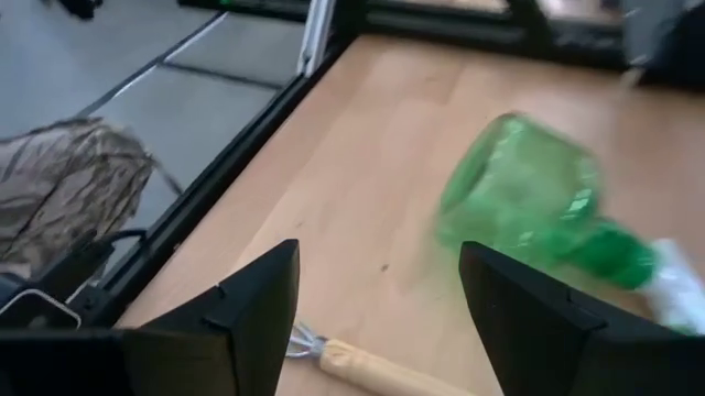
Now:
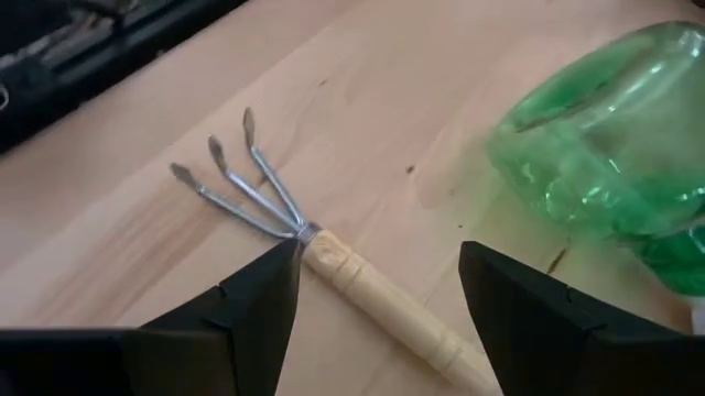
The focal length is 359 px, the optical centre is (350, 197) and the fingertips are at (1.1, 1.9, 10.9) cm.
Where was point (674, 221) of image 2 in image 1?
[580, 236]
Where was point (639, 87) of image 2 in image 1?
[500, 156]
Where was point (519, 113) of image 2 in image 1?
[447, 198]
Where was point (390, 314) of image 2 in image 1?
[401, 390]
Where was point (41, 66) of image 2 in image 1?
[95, 289]
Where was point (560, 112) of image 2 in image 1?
[468, 191]
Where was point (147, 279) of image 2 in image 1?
out of view
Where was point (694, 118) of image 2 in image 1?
[545, 165]
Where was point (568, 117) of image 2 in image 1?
[473, 190]
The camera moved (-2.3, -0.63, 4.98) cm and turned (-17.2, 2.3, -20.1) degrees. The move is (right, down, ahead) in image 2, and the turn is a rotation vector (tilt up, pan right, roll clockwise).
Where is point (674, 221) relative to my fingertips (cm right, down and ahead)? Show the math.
Match in image 1: (580, 236)
Lens distortion: small
Corrected for the turn = (580, 236) rotated by (17.2, -2.3, 20.1) degrees = (549, 202)
Parallax in x = 549 − 674 = -125 px
Pixels from centre = 549 − 350 = 199 px
Depth = (focal length × move right − pixels from centre × move ahead) / parallax = (359 × (-2.3) − 199 × 4.98) / (-125) = (-825.7 − 991.02) / (-125) = -1816.72 / (-125) = 14.5 cm
Right of the camera ≈ 13.3 cm
Down from the camera ≈ 1.0 cm
Offset = (right, down, depth) − fingertips = (13.3, 1.0, 14.5) − (1.1, 1.9, 10.9) = (12.2, -0.9, 3.6) cm
Is that point where the fingertips would close? no
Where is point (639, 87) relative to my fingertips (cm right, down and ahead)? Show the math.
Match in image 1: (500, 156)
Lens distortion: small
Corrected for the turn = (500, 156) rotated by (17.2, -2.3, 20.1) degrees = (516, 100)
Parallax in x = 516 − 639 = -123 px
Pixels from centre = 516 − 350 = 166 px
Depth = (focal length × move right − pixels from centre × move ahead) / parallax = (359 × (-2.3) − 166 × 4.98) / (-123) = (-825.7 − 826.68) / (-123) = -1652.38 / (-123) = 13.4 cm
Right of the camera = (x − centre x) × depth / focal length = (639 − 350) × 13.4 / 359 = 10.8 cm
Down from the camera = (y − centre y) × depth / focal length = (87 − 197) × 13.4 / 359 = -4.1 cm
Offset = (right, down, depth) − fingertips = (10.8, -4.1, 13.4) − (1.1, 1.9, 10.9) = (9.7, -6.0, 2.5) cm
Is that point where the fingertips would close? no
